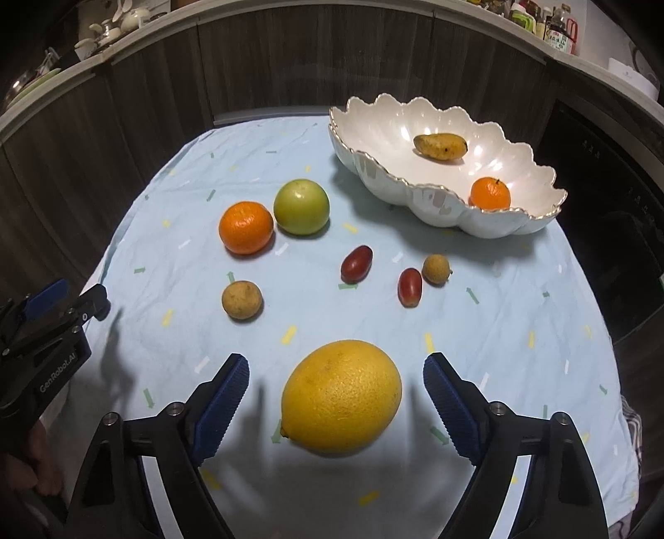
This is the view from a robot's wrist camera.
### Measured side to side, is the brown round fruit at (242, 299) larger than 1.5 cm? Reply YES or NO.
YES

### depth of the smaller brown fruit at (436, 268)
That's 18.3 cm.

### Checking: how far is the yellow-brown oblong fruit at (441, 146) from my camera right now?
That's 26.9 cm.

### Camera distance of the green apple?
19.1 cm from the camera.

